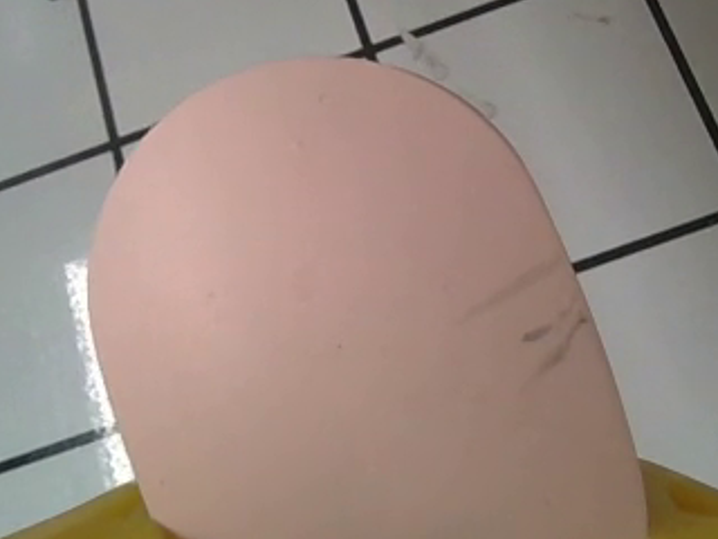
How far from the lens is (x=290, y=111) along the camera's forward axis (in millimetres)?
71

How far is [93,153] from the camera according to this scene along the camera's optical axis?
0.330 m

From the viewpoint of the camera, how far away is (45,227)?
0.326 m

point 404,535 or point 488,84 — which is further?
point 488,84

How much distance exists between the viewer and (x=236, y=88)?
0.072 metres

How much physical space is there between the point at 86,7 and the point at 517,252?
31.5cm

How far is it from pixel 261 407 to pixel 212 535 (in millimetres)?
12

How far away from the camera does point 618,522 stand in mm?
71

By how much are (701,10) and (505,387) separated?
27.2 centimetres

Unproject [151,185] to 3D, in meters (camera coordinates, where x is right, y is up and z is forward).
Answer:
(-0.017, 0.007, 0.073)

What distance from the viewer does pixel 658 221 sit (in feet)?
0.941

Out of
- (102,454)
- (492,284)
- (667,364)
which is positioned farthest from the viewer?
(102,454)

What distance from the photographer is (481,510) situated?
0.231 ft

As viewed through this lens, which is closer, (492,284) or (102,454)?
(492,284)

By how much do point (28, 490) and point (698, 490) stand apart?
271 mm

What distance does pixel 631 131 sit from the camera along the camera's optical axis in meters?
0.294

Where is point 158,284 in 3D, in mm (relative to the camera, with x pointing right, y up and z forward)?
(-16, -1, 73)

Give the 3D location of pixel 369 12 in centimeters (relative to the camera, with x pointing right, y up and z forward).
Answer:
(0.4, 9.5, 32.1)

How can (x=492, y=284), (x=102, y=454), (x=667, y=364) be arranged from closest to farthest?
(x=492, y=284) → (x=667, y=364) → (x=102, y=454)

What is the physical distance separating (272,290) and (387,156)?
0.014 m

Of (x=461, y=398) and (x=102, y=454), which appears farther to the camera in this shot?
(x=102, y=454)

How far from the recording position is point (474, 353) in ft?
0.228
